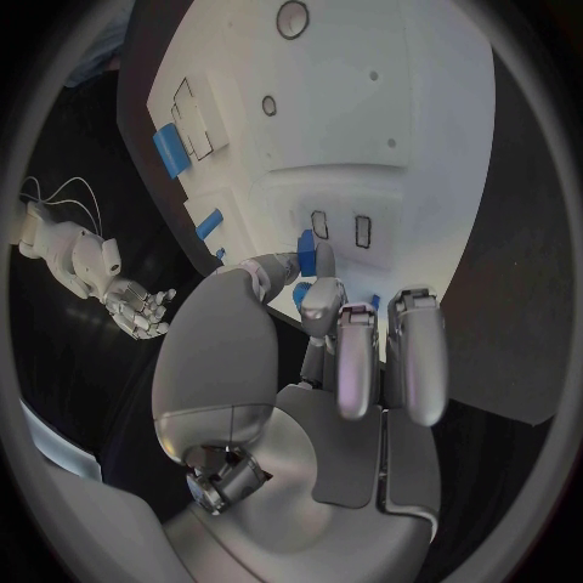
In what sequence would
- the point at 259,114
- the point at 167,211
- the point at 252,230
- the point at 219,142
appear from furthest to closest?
the point at 167,211, the point at 252,230, the point at 219,142, the point at 259,114

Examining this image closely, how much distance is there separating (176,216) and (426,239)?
19.65 inches

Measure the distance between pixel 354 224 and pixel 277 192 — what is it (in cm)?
7.3

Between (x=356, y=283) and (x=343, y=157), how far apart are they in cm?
10.6

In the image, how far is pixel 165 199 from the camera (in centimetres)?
32.5

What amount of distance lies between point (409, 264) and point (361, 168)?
7.3 centimetres

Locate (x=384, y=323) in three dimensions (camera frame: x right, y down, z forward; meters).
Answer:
(0.106, 0.030, 0.179)

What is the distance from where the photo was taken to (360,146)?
7.9 centimetres

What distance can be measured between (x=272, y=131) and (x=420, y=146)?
0.328 feet

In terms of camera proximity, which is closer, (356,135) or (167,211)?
(356,135)

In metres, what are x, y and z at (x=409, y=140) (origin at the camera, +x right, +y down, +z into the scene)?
(0.063, -0.066, 0.063)

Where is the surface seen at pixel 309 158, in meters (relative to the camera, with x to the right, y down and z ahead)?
(0.010, -0.075, 0.102)

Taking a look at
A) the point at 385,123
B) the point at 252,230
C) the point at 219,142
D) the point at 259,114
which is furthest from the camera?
the point at 252,230

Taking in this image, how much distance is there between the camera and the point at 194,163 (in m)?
0.178

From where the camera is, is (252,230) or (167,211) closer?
(252,230)

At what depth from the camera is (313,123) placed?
3.29 inches

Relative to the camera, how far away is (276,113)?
0.090 meters

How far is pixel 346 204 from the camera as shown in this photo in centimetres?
11.1

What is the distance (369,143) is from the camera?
0.248ft

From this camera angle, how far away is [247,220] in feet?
0.668

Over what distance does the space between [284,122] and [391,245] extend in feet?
0.347

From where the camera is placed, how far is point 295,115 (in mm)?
86
